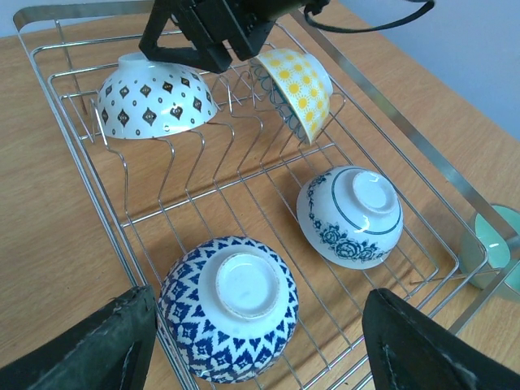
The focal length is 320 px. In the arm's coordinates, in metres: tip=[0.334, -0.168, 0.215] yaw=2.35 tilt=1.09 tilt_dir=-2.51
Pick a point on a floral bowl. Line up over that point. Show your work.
Floral bowl: pixel (349, 211)
Going straight down, the gripper lands at: (202, 364)
Offset right in the picture ≈ 0.124 m
Offset up in the picture ≈ 0.132 m
Picture right, in the arm's axes = (cos(yaw), sin(yaw)) = (cos(2.35), sin(2.35)) = (-0.703, 0.711)
Picture up, in the arm's axes = (-sin(yaw), cos(yaw)) = (-0.711, -0.703)
Move = offset right * picture right + offset up * picture up = 0.124 * (-0.703, 0.711) + 0.132 * (-0.711, -0.703) = (-0.181, -0.005) m
Target = tip + move = (0.334, -0.168) + (-0.181, -0.005) = (0.153, -0.173) m
Distance to move = sqrt((-0.181)^2 + (-0.005)^2) = 0.181 m
Already lined up (within 0.02 m)? 0.181 >= 0.02, so no
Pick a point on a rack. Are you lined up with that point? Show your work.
Rack: pixel (228, 176)
Going straight down, the gripper lands at: (202, 364)
Offset right in the picture ≈ 0.015 m
Offset up in the picture ≈ 0.202 m
Picture right, in the arm's axes = (cos(yaw), sin(yaw)) = (cos(2.35), sin(2.35)) = (-0.703, 0.711)
Picture up, in the arm's axes = (-sin(yaw), cos(yaw)) = (-0.711, -0.703)
Move = offset right * picture right + offset up * picture up = 0.015 * (-0.703, 0.711) + 0.202 * (-0.711, -0.703) = (-0.154, -0.131) m
Target = tip + move = (0.334, -0.168) + (-0.154, -0.131) = (0.180, -0.299) m
Distance to move = sqrt((-0.154)^2 + (-0.131)^2) = 0.202 m
Lined up (within 0.02 m)? 0.202 >= 0.02, so no
